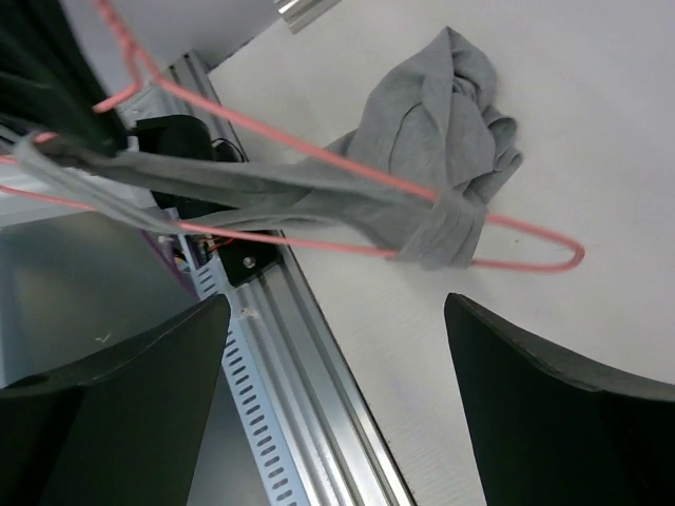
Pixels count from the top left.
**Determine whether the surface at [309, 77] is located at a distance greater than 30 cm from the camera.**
Yes.

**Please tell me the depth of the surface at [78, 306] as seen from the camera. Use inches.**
Somewhere near 22.3 in.

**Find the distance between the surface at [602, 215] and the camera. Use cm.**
Estimated at 36.7 cm.

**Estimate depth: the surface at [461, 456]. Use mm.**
349 mm.

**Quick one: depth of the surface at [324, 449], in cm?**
39.0 cm, roughly.

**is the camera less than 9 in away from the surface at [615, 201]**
No.

